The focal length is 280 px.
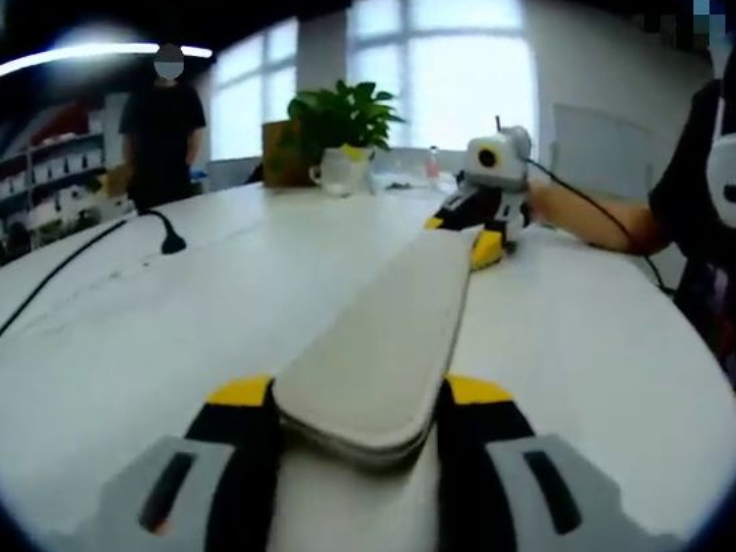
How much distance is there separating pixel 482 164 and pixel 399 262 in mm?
186

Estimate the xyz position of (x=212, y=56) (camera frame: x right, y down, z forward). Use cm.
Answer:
(-231.2, -322.1, 268.6)

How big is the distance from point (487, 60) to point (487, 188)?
239.8 cm

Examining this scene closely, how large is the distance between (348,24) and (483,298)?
311.9 centimetres

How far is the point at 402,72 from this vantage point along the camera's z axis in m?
2.046

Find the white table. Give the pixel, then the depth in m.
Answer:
(127,327), 0.149 m

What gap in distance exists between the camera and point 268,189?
2.866 feet

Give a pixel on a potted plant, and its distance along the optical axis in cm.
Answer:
(342, 141), 81.4 cm

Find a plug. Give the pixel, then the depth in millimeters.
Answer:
(171, 245), 289 millimeters

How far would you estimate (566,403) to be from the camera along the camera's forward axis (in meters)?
0.104

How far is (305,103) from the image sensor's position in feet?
2.382

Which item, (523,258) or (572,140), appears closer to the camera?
(523,258)

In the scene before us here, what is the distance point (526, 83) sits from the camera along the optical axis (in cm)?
165.5

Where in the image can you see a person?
(164, 128)

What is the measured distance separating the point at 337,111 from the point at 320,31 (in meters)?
2.502

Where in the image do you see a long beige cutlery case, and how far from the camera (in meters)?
(386, 341), 0.124 meters

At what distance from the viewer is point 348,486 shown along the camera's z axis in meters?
0.079

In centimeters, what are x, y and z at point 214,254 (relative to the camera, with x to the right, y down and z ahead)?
(-18.0, -2.3, 29.4)

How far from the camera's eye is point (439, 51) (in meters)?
1.829

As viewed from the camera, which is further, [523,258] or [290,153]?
[290,153]

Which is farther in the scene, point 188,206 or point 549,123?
point 549,123

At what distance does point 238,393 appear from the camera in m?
0.089
